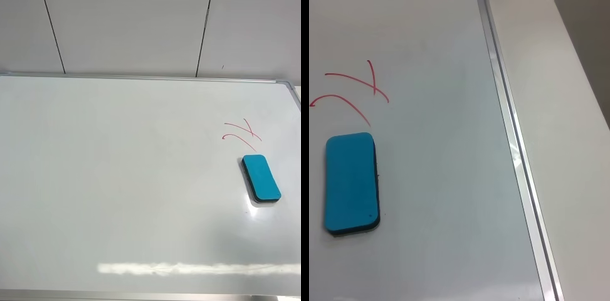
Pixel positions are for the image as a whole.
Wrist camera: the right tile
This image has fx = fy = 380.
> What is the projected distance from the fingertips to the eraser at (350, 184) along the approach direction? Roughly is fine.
roughly 26cm
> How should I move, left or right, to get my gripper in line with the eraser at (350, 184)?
left
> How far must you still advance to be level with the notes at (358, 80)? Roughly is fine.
roughly 43cm
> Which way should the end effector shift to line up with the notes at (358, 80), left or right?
left
